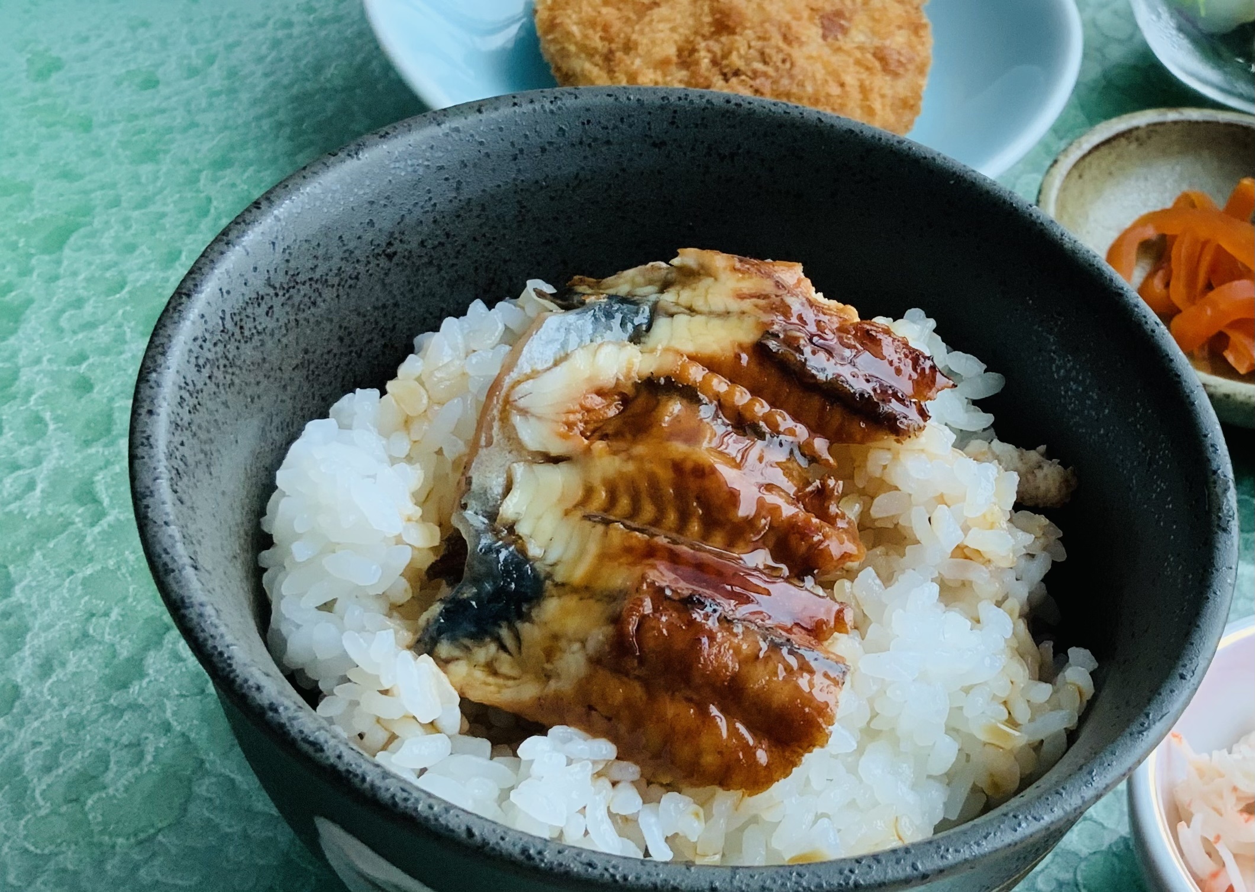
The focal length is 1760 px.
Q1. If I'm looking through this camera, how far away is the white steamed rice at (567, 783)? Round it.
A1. 20 cm from the camera.

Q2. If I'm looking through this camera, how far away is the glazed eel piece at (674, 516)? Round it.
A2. 21 cm from the camera.

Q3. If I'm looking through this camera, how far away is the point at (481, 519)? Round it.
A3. 21 cm from the camera.

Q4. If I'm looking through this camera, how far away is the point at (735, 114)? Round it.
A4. 24 cm from the camera.

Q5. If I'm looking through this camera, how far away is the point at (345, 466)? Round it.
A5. 22 cm from the camera.

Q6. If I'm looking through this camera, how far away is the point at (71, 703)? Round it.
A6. 25 cm from the camera.

